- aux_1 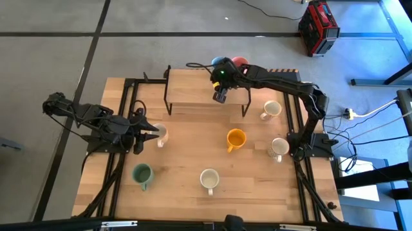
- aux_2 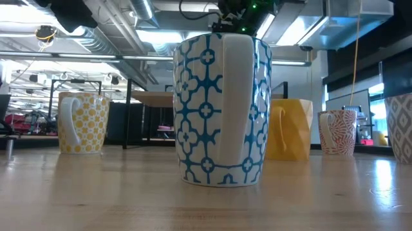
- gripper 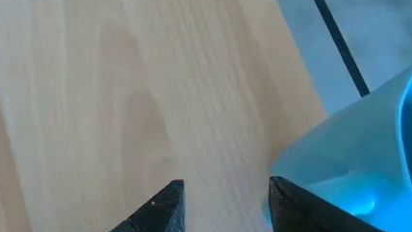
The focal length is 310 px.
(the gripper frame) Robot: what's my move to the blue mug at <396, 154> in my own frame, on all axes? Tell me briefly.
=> Go 5 cm to the right, 2 cm up and 0 cm back.
